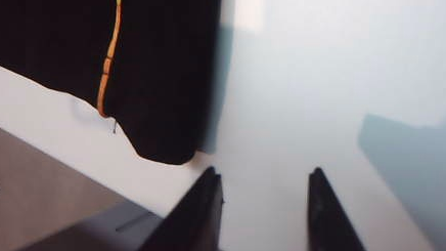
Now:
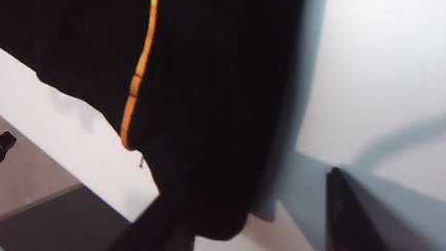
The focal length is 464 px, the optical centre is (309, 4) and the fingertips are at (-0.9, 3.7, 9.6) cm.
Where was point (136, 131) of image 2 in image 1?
[109, 99]
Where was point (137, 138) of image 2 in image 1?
[110, 105]
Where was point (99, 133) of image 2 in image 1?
[88, 121]
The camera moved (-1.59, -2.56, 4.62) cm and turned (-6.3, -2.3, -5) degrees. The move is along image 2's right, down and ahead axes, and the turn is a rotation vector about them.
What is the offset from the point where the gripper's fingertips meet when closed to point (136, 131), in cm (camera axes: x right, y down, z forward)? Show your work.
Same point in image 1: (109, 99)
Lens distortion: small
Without the rotation = (109, 99) rotated by (6.3, 2.3, 5) degrees = (128, 29)
Parallax in y = 29 - 131 = -102 px
Pixels from centre = 29 - 4 = 25 px
Depth = (focal length * move down - pixels from centre * move ahead) / parallax = (464 * (-2.56) - 25 * 4.62) / (-102) = (-1187.84 - 115.5) / (-102) = -1303.34 / (-102) = 12.8 cm
Right of the camera = (x - centre x) * depth / focal length = (136 - 309) * 12.8 / 464 = -4.8 cm
Down from the camera = (y - centre y) * depth / focal length = (131 - 4) * 12.8 / 464 = 3.5 cm
Offset = (right, down, depth) - fingertips = (-4.8, 3.5, 12.8) - (-0.9, 3.7, 9.6) = (-3.9, -0.2, 3.2) cm
Between the fingers? no
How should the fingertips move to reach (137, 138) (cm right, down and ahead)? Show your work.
Same point in image 1: (110, 105)
Lens distortion: small
Without the rotation = (110, 105) rotated by (6.3, 2.3, 5) degrees = (129, 35)
Parallax in y = 35 - 138 = -103 px
Pixels from centre = 35 - 4 = 31 px
Depth = (focal length * move down - pixels from centre * move ahead) / parallax = (464 * (-2.56) - 31 * 4.62) / (-103) = (-1187.84 - 143.22) / (-103) = -1331.06 / (-103) = 12.9 cm
Right of the camera = (x - centre x) * depth / focal length = (137 - 309) * 12.9 / 464 = -4.8 cm
Down from the camera = (y - centre y) * depth / focal length = (138 - 4) * 12.9 / 464 = 3.7 cm
Offset = (right, down, depth) - fingertips = (-4.8, 3.7, 12.9) - (-0.9, 3.7, 9.6) = (-3.9, 0.0, 3.3) cm
Between the fingers? no
